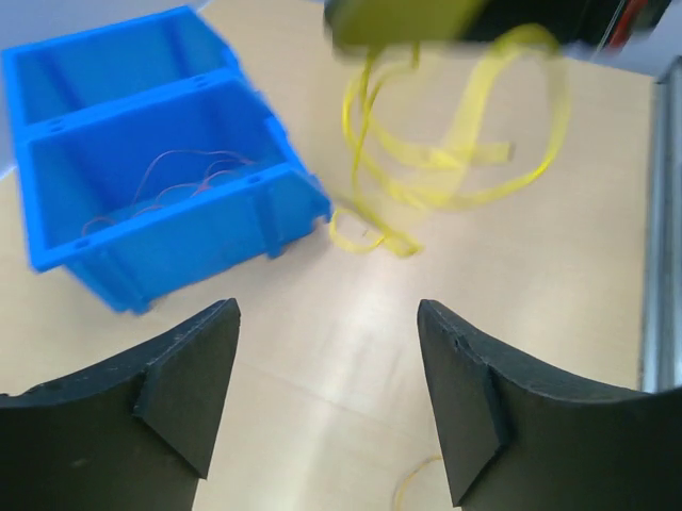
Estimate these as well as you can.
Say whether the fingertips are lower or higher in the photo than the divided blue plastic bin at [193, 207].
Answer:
In the photo, the fingertips appear lower than the divided blue plastic bin at [193, 207].
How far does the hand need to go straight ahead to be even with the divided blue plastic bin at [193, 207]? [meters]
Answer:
Estimated 0.153 meters.
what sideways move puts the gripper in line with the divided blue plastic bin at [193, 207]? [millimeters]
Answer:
110 millimeters left.
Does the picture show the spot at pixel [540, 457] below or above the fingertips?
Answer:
The spot at pixel [540, 457] appears below the fingertips in the picture.
